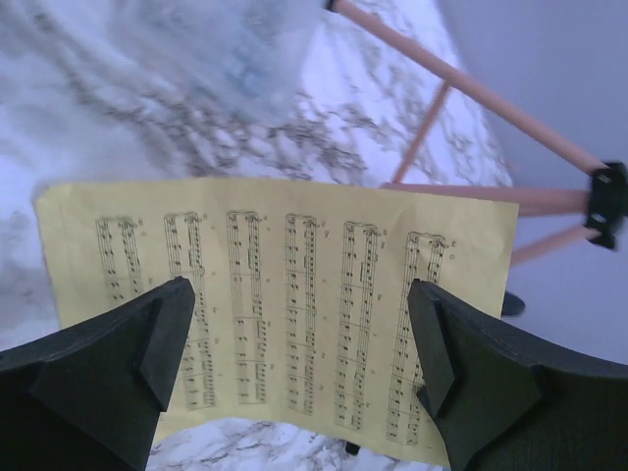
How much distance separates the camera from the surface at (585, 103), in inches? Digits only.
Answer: 26.3
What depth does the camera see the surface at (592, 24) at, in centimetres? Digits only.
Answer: 53.4
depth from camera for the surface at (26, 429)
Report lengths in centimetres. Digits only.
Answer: 6.5
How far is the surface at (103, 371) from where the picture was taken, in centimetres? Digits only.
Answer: 8.7
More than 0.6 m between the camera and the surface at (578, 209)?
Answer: No.
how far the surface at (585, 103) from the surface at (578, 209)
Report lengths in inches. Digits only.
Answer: 19.1
